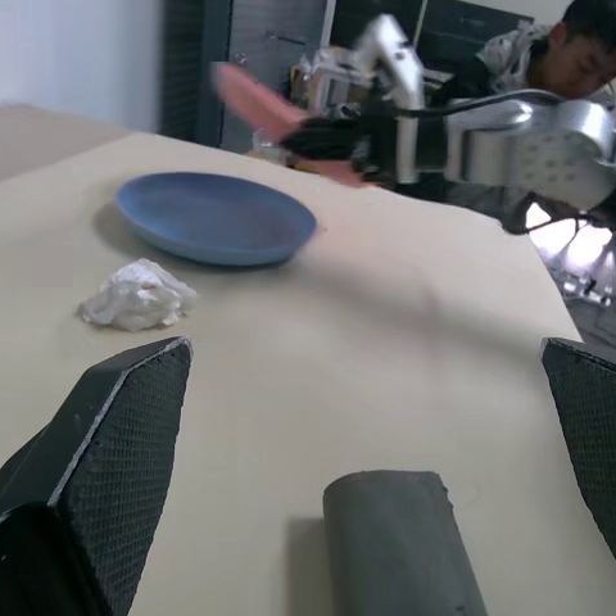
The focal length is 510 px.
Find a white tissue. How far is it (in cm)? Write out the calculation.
Location: (141, 295)
Edges: (111, 275), (158, 325)
Apparent span = sqrt((158 - 111)^2 + (325 - 275)^2) = 69 px
True span: about 4.5 cm
Distance from the camera = focal length * true span / apparent span = 510 * 4.5 / 69 = 33.3 cm
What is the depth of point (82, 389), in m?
0.072
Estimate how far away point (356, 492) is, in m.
0.222
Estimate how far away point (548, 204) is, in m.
0.410
